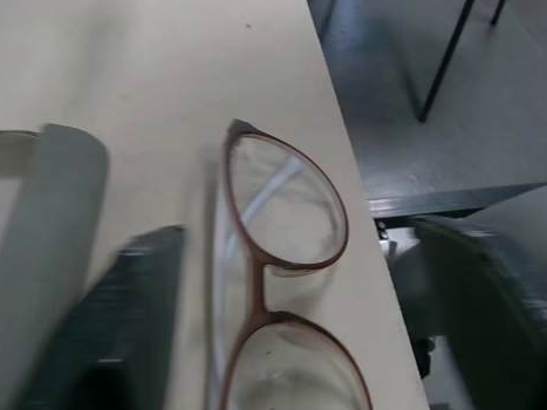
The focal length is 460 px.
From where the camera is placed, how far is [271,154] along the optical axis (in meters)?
0.18

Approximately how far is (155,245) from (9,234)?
70mm

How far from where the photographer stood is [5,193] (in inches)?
6.11

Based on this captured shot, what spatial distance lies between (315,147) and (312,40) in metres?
0.07

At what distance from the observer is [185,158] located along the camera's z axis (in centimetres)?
17.3

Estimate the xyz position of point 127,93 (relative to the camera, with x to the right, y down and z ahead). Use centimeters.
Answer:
(-6.2, -4.7, 19.2)

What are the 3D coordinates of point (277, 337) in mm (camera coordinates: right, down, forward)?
(1, 39, 137)

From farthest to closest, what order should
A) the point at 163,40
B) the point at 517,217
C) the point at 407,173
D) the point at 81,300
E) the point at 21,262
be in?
the point at 407,173
the point at 517,217
the point at 163,40
the point at 21,262
the point at 81,300

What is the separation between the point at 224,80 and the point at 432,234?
4.91 inches

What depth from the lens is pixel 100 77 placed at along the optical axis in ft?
0.64

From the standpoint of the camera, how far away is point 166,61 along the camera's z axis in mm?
203

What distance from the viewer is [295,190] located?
0.547ft

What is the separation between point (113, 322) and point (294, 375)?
0.08 metres

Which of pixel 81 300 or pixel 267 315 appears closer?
pixel 81 300

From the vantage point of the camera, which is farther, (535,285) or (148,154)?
(148,154)

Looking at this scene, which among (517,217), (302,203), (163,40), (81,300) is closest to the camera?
(81,300)

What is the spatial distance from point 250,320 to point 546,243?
27.3 centimetres

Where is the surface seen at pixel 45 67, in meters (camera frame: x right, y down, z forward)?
(-0.102, -0.061, 0.199)

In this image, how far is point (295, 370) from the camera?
0.13m

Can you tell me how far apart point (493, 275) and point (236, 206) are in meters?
0.10

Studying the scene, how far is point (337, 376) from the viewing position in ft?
0.43

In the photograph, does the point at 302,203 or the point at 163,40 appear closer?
the point at 302,203

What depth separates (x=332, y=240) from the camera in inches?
6.13
